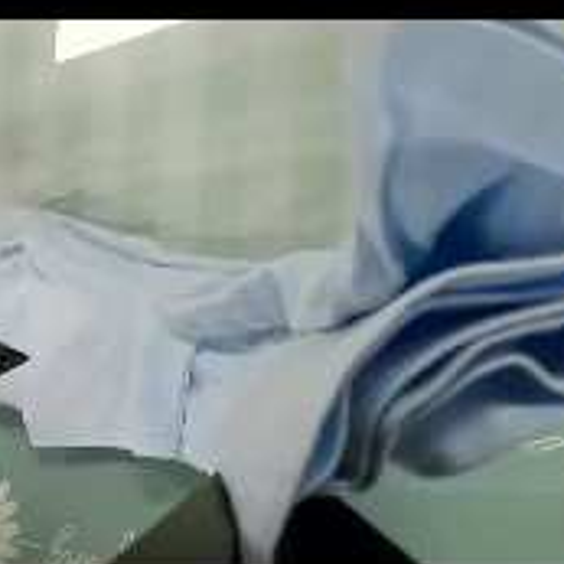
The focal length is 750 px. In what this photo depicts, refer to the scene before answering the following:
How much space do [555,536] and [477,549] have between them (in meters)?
0.042

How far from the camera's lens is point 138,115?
1.902 ft

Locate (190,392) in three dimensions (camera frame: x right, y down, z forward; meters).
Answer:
(-0.061, 0.074, 0.494)

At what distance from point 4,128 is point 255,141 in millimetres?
280

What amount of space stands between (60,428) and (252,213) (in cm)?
22.3

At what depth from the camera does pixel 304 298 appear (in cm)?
45.0

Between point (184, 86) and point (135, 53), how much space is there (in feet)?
0.209

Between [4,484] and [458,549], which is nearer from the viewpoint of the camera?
[458,549]

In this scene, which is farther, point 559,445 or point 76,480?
point 76,480

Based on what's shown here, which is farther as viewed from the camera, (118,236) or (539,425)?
(118,236)

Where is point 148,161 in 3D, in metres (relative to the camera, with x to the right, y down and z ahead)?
(-0.101, -0.091, 0.567)

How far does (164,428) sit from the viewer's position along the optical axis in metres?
0.501

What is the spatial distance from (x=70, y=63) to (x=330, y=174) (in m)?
0.285

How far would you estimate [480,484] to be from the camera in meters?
0.401

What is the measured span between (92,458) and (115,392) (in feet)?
0.210

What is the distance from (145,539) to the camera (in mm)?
138

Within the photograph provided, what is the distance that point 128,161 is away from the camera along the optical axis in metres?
0.578

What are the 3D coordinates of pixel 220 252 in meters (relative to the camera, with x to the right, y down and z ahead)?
(-0.043, -0.020, 0.518)

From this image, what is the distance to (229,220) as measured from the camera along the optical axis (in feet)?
1.692

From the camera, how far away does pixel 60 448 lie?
0.576 m

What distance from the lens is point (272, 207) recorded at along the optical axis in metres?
0.498
